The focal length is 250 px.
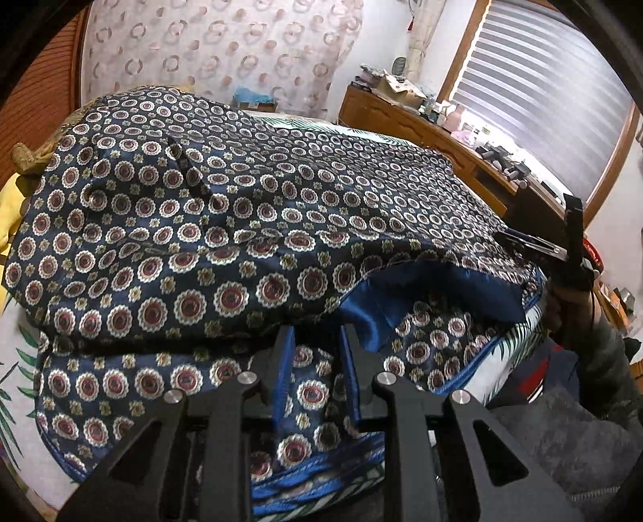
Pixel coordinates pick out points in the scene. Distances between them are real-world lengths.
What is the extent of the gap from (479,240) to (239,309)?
0.969 ft

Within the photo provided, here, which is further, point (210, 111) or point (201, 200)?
point (210, 111)

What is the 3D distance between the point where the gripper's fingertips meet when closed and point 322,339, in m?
0.009

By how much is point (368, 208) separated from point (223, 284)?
0.16 meters

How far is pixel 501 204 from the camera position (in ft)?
3.35

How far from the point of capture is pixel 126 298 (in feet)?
0.33

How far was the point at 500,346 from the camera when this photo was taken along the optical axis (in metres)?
0.17

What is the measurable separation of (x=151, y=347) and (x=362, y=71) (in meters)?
2.59

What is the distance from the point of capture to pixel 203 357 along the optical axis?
0.11 m

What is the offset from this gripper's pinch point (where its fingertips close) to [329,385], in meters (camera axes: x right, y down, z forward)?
(0.005, 0.028, -0.010)

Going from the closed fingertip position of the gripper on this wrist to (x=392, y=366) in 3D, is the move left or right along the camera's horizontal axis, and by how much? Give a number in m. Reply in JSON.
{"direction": "right", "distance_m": 0.046}

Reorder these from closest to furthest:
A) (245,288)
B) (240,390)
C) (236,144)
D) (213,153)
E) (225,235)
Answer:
(240,390)
(245,288)
(225,235)
(213,153)
(236,144)

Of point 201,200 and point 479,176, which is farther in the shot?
point 479,176

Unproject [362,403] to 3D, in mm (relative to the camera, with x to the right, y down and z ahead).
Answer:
(14, 44, 70)

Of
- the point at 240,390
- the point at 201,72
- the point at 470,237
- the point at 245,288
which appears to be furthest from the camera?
the point at 201,72

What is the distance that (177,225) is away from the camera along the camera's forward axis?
6.10 inches

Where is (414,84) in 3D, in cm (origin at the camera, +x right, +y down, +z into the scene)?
(84.4, -161.9, 163.9)

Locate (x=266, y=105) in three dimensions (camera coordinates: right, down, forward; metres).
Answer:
(-0.416, -1.268, 1.612)

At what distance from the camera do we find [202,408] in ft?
0.20

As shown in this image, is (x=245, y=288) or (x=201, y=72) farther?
(x=201, y=72)

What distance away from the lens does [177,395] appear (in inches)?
2.43

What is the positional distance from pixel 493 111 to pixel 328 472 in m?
2.12

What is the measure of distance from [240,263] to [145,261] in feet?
0.19

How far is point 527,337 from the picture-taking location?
7.68 inches

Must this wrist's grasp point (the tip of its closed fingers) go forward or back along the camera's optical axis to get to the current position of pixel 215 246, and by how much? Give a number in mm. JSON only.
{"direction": "forward", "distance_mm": 29}

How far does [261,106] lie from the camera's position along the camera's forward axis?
159.9 cm

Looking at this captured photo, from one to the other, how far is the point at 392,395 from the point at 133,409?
0.11 m
